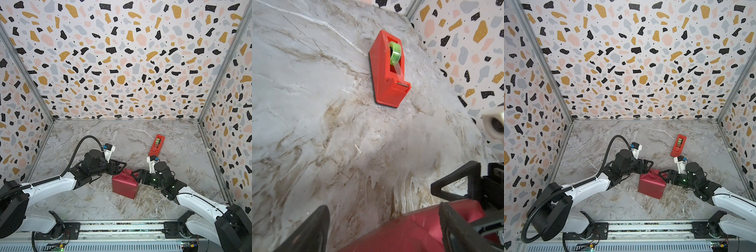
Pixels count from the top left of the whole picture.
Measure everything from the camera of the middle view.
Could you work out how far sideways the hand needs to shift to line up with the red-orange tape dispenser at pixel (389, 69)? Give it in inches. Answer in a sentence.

The sideways correction needed to align the end effector with the red-orange tape dispenser at pixel (389, 69) is 0.5 inches to the right.

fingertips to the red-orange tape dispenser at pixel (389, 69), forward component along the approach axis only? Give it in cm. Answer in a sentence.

The remaining forward travel before the fingers are even with the red-orange tape dispenser at pixel (389, 69) is 25.7 centimetres.

